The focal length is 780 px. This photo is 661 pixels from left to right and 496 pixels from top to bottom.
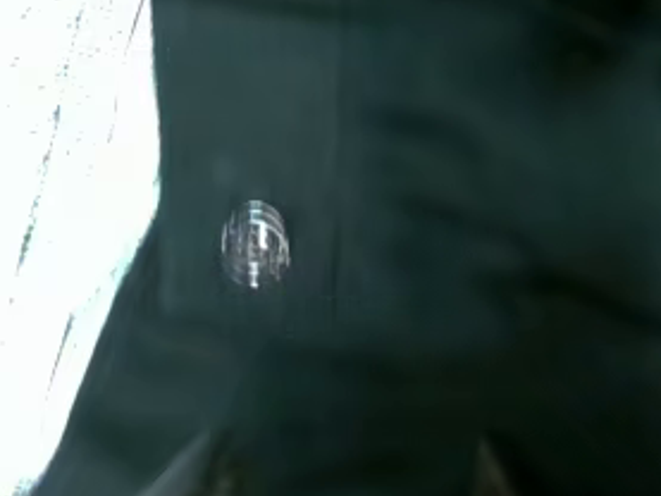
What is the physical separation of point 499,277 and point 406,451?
0.178 feet

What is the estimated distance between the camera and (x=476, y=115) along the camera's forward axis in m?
0.180

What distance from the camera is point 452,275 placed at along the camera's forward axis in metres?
0.195

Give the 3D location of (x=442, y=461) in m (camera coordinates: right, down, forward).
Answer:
(0.031, 0.058, 0.213)

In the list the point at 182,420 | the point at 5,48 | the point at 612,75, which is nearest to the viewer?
the point at 5,48

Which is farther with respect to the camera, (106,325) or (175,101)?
(106,325)

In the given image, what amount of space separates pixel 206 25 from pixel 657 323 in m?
0.139

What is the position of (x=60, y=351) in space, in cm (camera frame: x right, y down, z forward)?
(-6.5, 2.5, 19.2)

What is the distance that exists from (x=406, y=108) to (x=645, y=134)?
60 millimetres

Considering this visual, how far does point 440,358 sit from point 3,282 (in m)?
0.108

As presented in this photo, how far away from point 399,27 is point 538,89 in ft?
0.121

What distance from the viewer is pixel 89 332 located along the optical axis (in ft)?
0.625

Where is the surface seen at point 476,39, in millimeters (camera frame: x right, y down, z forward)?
(33, -48, 173)

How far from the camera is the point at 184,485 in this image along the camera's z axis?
0.258ft

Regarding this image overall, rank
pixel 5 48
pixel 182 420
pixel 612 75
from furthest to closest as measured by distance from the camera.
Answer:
pixel 182 420 > pixel 612 75 > pixel 5 48

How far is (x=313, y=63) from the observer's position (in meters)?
0.170

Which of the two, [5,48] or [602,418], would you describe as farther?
[602,418]

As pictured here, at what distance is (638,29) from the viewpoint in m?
0.176

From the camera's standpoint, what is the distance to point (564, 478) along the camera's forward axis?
0.220 meters

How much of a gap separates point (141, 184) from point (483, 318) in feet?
0.300

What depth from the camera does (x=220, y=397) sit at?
0.202 m

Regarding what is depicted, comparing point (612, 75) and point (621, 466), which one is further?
point (621, 466)

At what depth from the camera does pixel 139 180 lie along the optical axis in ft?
0.576
